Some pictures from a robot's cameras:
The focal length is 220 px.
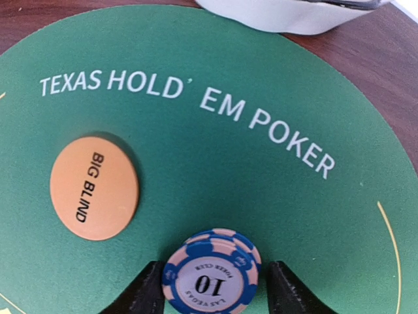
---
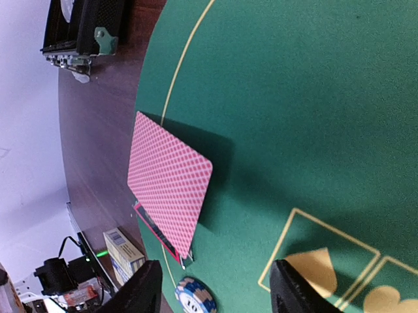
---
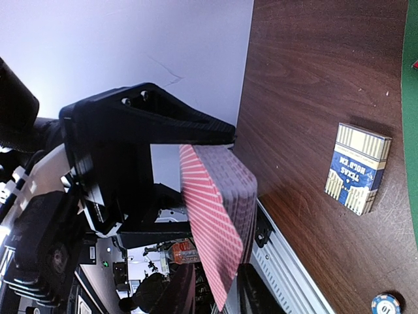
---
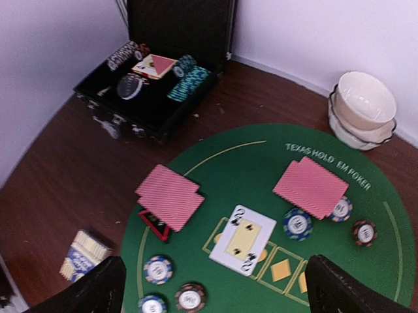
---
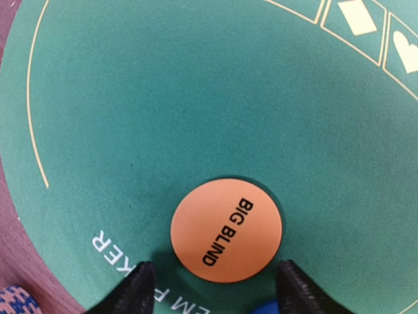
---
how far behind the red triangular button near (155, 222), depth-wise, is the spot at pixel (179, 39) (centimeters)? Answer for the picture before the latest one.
Roughly 14.2 centimetres farther from the camera.
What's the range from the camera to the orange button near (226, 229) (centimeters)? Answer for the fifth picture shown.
About 9.2 centimetres.
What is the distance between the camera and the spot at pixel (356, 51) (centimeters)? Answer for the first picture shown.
Maybe 10.5 centimetres.
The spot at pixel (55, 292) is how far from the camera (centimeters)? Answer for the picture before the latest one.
The depth is 27.6 centimetres.
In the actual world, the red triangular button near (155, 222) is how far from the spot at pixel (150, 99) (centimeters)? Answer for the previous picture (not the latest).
Around 23.5 centimetres.
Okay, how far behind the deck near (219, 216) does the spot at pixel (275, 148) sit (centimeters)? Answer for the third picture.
About 31.7 centimetres further away.
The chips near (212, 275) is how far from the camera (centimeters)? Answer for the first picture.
Roughly 8.1 centimetres from the viewpoint.
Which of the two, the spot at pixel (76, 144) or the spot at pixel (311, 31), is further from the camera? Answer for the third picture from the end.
I think the spot at pixel (311, 31).
